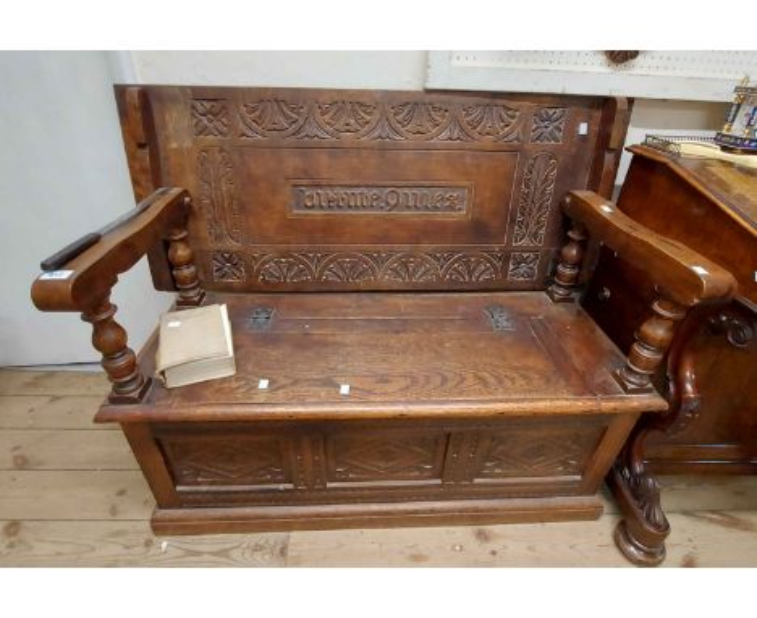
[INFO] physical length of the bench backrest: 875 mm.
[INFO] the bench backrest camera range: 953 mm.
